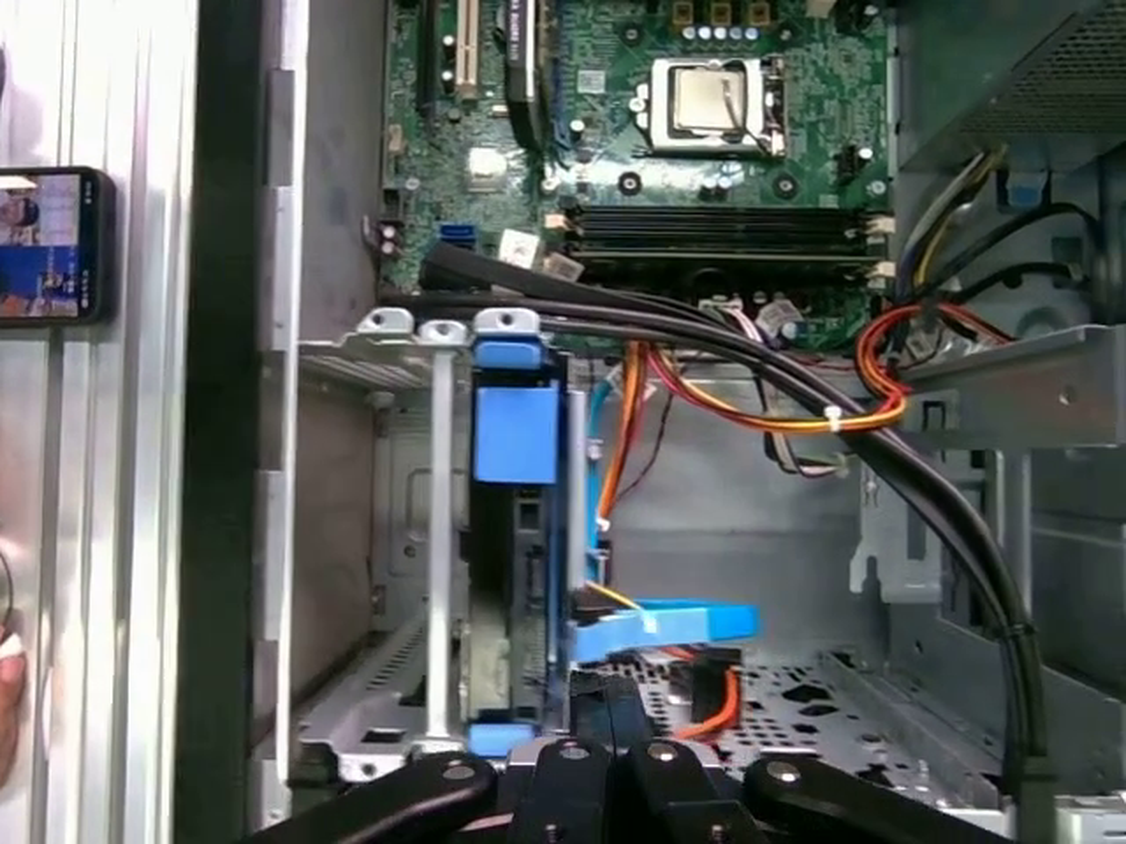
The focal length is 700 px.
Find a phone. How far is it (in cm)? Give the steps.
Pixel: (57, 210)
Edges: (58, 167), (58, 324)
Size in pixels = 324 - 167 = 157 px
Real size ≈ 7.9 cm
Distance = focal length * real size / size in pixels = 700 * 7.9 / 157 = 35.2 cm
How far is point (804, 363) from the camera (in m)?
0.327
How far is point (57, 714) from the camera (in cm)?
34.9
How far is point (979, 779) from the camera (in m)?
0.198
